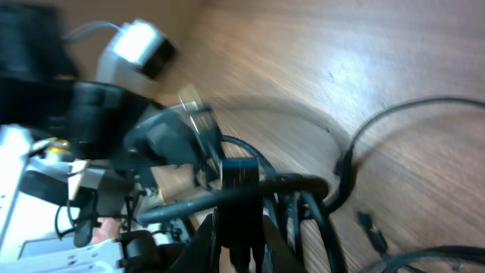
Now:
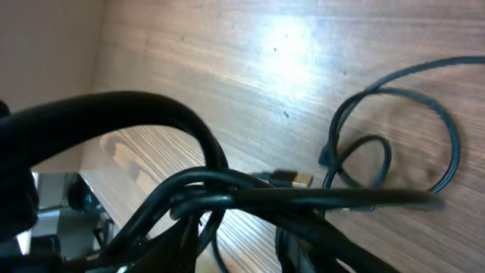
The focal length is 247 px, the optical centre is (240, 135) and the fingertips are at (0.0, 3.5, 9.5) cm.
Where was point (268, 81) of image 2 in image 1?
[319, 99]
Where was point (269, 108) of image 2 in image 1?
[315, 121]
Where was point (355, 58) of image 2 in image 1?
[394, 96]
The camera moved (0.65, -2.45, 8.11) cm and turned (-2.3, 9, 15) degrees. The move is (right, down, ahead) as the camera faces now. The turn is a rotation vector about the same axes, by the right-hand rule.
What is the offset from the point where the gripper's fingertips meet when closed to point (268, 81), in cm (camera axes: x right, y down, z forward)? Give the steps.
Same point in image 1: (319, 99)
Lens distortion: small
With the camera's turn undone = (319, 99) rotated by (2.3, -9, -15) degrees = (266, 76)
Parallax in y = 76 - 81 = -5 px, too small to triangulate
Estimated depth ~ 32.0 cm
Right of the camera = (x - centre x) * depth / focal length = (268 - 240) * 32.0 / 247 = 3.6 cm
Down from the camera = (y - centre y) * depth / focal length = (81 - 135) * 32.0 / 247 = -7.0 cm
Offset = (right, down, depth) - fingertips = (3.6, -7.0, 32.0) - (0.0, 3.5, 9.5) = (3.6, -10.5, 22.5) cm
Between the fingers? no
